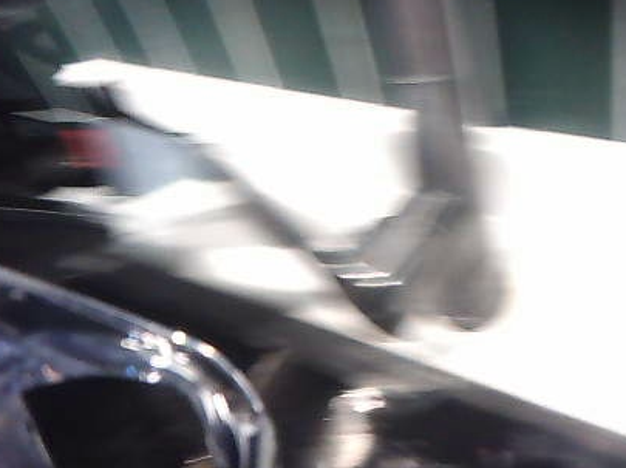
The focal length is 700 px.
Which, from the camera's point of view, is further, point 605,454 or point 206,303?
point 206,303

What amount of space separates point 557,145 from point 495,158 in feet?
0.112

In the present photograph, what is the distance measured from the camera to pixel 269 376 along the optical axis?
363 millimetres

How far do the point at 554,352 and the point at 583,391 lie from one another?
0.078 feet

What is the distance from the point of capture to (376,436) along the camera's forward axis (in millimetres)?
318

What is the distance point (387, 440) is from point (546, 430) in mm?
69

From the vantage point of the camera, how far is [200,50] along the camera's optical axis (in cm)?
46.7

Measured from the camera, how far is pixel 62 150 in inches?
13.00

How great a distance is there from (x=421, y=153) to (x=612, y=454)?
144 mm

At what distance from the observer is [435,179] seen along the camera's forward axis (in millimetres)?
288

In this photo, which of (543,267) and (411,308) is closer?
(411,308)

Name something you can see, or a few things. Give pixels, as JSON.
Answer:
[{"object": "mug", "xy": [57, 437]}]

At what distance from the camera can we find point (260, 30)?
16.55 inches

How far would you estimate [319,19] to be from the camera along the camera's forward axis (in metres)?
0.388

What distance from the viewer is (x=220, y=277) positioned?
1.394ft

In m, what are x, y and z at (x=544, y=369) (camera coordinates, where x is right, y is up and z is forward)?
(0.108, -0.063, 0.322)

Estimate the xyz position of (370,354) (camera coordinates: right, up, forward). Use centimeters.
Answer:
(2.9, -6.0, 35.1)

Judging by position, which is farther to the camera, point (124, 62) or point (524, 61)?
point (124, 62)
